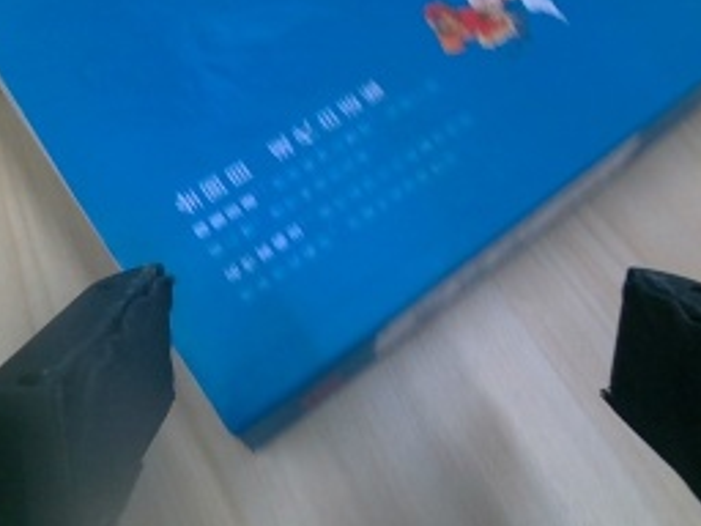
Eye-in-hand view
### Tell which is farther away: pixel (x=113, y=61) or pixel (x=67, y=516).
pixel (x=113, y=61)

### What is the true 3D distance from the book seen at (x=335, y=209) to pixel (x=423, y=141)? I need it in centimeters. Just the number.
2.7

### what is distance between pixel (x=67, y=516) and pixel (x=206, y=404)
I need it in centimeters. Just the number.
7.8

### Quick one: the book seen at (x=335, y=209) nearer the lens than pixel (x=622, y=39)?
Yes

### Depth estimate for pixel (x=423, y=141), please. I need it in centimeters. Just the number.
13.8

